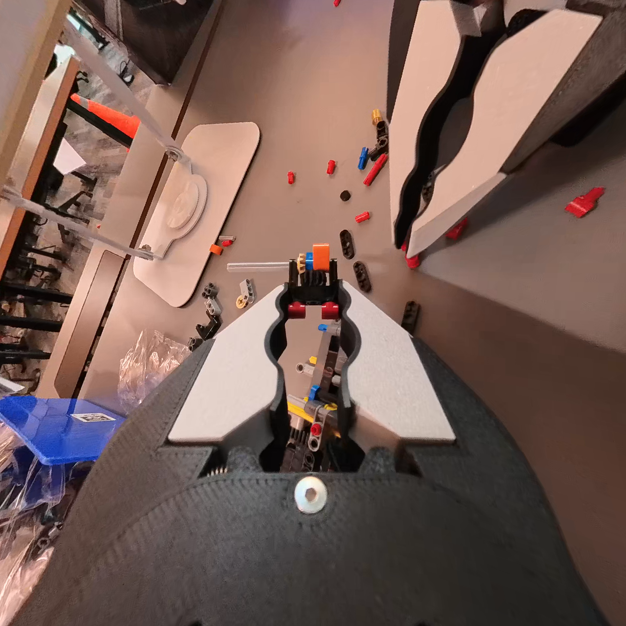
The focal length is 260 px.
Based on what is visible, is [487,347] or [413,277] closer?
[487,347]

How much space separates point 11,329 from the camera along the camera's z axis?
3.590 metres

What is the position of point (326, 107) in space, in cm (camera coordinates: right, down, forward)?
(1.3, -18.8, 24.0)

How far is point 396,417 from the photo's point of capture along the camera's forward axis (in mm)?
67

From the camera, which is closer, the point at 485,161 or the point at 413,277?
the point at 485,161

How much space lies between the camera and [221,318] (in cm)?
26.0

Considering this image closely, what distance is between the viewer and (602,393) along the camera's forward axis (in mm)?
115

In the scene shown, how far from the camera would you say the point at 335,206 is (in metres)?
0.213

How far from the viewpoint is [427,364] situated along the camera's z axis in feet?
0.271

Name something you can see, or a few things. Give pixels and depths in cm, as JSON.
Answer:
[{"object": "lego assembly", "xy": [313, 267], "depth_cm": 13.1}]

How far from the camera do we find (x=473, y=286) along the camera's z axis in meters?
0.149

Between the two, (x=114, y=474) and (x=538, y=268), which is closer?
(x=114, y=474)

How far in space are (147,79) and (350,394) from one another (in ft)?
13.765

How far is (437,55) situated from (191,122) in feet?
1.306

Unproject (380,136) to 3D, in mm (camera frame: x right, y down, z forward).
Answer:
(50, -131, 195)

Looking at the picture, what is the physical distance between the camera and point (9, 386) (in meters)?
0.235

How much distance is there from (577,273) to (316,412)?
14.8 cm

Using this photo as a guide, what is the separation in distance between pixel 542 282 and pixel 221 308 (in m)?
0.245
